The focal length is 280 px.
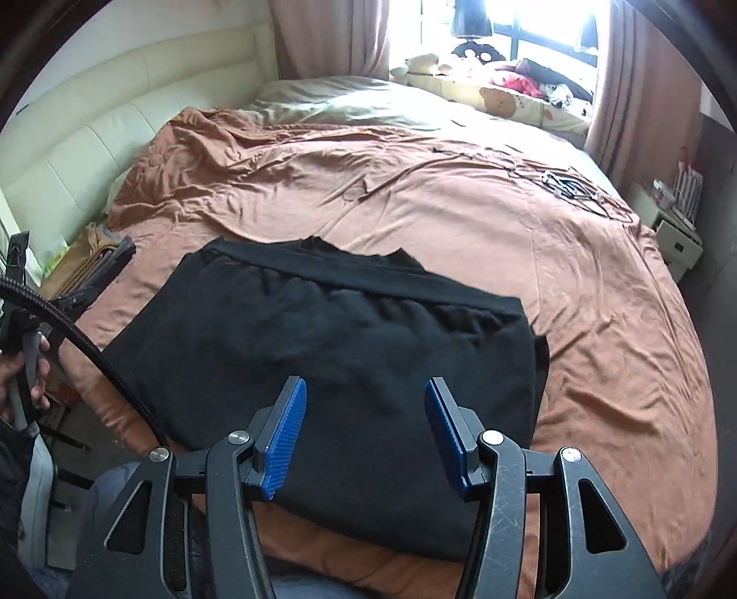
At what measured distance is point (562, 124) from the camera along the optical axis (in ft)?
3.692

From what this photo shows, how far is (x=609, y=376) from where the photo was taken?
356 millimetres

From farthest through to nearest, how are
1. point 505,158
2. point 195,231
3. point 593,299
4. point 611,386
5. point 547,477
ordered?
point 505,158
point 195,231
point 593,299
point 611,386
point 547,477

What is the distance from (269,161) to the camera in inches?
30.66

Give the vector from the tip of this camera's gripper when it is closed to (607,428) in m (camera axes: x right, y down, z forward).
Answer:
(0.353, 0.124, 0.178)

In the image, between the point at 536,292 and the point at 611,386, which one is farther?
the point at 536,292

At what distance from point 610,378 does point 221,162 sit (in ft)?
3.575

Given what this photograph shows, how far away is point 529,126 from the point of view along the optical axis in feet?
3.991

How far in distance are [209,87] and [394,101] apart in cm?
90.1

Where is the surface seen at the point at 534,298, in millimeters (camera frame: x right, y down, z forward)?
(296, -36, 468)

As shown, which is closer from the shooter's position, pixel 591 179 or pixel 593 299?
pixel 593 299

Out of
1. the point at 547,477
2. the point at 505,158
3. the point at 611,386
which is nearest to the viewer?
the point at 547,477

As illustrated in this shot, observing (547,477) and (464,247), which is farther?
(464,247)

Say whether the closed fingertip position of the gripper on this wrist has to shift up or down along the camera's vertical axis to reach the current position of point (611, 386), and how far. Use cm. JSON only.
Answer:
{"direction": "down", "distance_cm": 7.1}

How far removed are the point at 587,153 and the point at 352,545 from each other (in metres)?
1.889

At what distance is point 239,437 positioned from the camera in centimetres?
7.9

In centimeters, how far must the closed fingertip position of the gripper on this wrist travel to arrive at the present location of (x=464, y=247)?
50.4

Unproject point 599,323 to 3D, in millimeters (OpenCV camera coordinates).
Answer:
(425, 8, 423)

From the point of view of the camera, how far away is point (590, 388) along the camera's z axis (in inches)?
13.62

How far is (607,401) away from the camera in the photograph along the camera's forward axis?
0.329 metres

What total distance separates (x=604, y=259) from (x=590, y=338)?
28.1 centimetres

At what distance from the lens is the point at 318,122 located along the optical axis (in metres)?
0.982

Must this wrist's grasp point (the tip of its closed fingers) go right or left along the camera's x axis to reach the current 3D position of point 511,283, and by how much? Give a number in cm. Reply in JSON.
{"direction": "right", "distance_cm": 26.2}

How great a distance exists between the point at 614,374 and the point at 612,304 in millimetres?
182

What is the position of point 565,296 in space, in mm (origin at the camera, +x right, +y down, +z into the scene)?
(373, -42, 469)

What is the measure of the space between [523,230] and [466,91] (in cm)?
124.1

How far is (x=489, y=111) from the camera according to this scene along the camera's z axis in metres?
1.244
